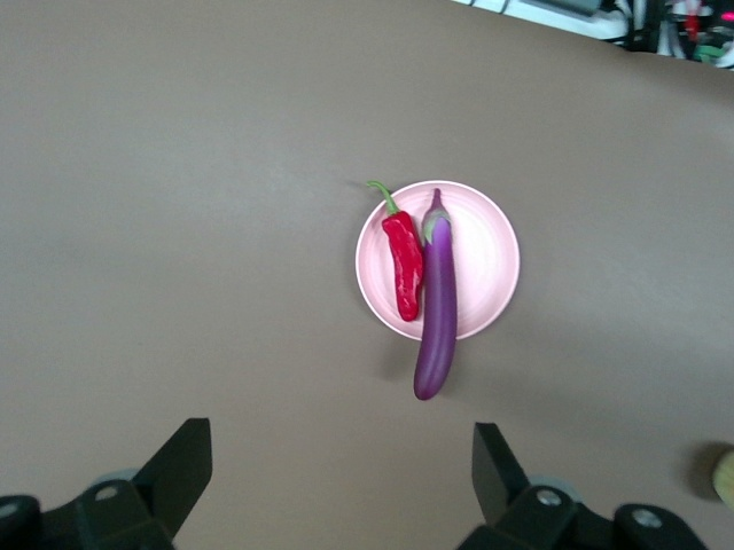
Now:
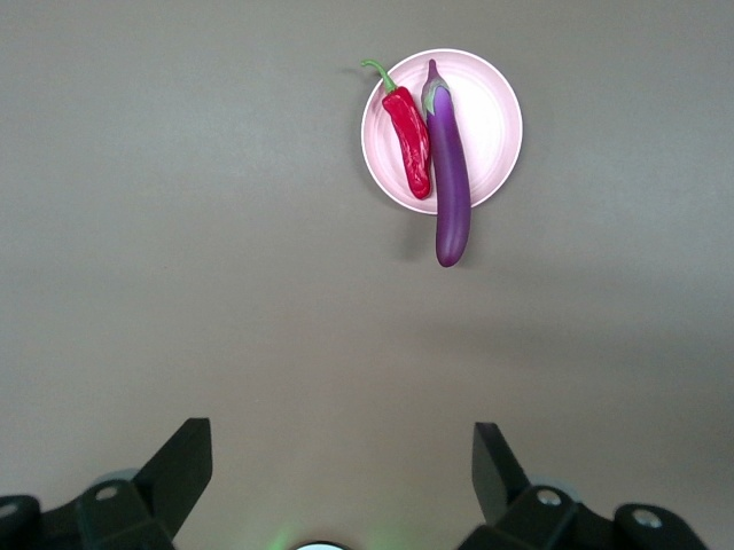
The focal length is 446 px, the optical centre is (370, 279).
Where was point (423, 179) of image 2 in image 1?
[412, 303]
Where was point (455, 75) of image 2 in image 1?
[459, 206]
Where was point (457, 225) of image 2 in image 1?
[438, 357]
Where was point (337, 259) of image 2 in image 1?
[314, 366]
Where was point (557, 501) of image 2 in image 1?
on the gripper
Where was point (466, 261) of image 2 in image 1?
[445, 391]
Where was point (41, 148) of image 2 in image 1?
[42, 208]
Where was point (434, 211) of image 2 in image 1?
[419, 337]
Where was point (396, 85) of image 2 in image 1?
[398, 208]
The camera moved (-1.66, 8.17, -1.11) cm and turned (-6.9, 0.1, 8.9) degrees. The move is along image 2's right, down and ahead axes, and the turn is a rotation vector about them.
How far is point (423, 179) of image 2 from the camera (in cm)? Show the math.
Same point in image 1: (412, 303)
Lens distortion: small
Corrected for the turn = (412, 303) rotated by (6.9, -0.1, -8.9) degrees = (410, 243)
Parallax in y = 243 - 179 = 64 px
Pixels from centre = 243 - 279 = -36 px
Depth = (focal length × move down - pixels from centre × move ahead) / parallax = (446 × 8.17 - (-36) × (-1.11)) / 64 = (3643.82 - 39.96) / 64 = 3603.86 / 64 = 56.3 cm
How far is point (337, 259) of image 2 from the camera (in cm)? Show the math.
Same point in image 1: (314, 366)
Lens distortion: small
Corrected for the turn = (314, 366) rotated by (6.9, -0.1, -8.9) degrees = (324, 319)
Parallax in y = 319 - 259 = 60 px
Pixels from centre = 319 - 279 = 40 px
Depth = (focal length × move down - pixels from centre × move ahead) / parallax = (446 × 8.17 - 40 × (-1.11)) / 60 = (3643.82 - (-44.4)) / 60 = 3688.22 / 60 = 61.5 cm
